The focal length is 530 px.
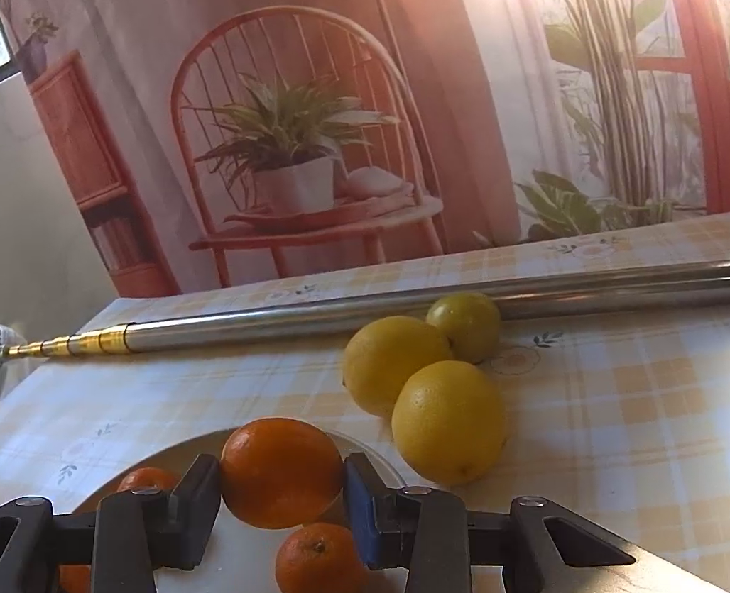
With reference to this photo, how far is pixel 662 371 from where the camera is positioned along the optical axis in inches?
10.40

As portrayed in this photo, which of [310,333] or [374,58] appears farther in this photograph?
[374,58]

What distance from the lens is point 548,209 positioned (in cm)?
71.9

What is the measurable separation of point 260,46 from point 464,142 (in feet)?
1.072

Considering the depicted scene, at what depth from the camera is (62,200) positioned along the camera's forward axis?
1155 millimetres

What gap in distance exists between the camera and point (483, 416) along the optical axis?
0.221 metres

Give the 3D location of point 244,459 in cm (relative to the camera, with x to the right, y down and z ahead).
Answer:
(-3.2, 4.4, 13.6)

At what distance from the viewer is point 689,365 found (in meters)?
0.260

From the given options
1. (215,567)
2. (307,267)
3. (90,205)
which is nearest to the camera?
(215,567)

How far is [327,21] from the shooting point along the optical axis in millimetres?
674

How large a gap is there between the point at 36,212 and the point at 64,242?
4.34 inches

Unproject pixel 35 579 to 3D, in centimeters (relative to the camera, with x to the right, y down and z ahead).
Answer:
(-4.8, 4.2, 5.9)

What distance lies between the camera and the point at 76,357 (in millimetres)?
514

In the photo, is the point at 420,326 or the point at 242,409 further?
the point at 242,409

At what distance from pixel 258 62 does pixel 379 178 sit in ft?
0.830

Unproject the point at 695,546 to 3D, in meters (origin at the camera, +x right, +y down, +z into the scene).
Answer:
(0.138, 0.094, 0.165)

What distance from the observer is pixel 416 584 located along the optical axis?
66mm

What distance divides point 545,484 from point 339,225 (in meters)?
0.654

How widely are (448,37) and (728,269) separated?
1.622 ft

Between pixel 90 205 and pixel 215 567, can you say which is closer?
pixel 215 567

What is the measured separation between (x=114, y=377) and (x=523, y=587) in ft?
1.480

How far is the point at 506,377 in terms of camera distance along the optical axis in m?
0.304

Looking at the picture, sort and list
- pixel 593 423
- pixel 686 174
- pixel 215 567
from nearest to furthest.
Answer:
pixel 215 567 → pixel 593 423 → pixel 686 174
